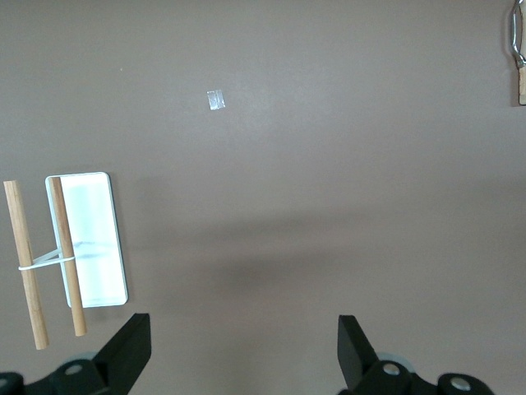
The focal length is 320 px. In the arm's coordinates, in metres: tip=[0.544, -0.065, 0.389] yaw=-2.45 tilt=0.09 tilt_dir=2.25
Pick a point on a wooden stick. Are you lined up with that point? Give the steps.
Wooden stick: at (15, 203)
Where the gripper would land: (259, 196)
Offset right in the picture ~ -0.318 m
Offset up in the picture ~ 0.021 m, after correcting for the viewing angle (in raw pixels, the point is below the landing spot)
Picture right, in the arm's axes = (cos(yaw), sin(yaw)) = (cos(-2.45), sin(-2.45)) = (-0.770, -0.638)
Picture up, in the arm's axes = (-sin(yaw), cos(yaw)) = (0.638, -0.770)
Move = offset right * picture right + offset up * picture up = -0.318 * (-0.770, -0.638) + 0.021 * (0.638, -0.770) = (0.258, 0.187) m
New position = tip + move = (0.544, -0.065) + (0.258, 0.187) = (0.802, 0.122) m
Distance to move = sqrt(0.258**2 + 0.187**2) = 0.319 m
Lined up (within 0.02 m)? 0.319 >= 0.02, so no
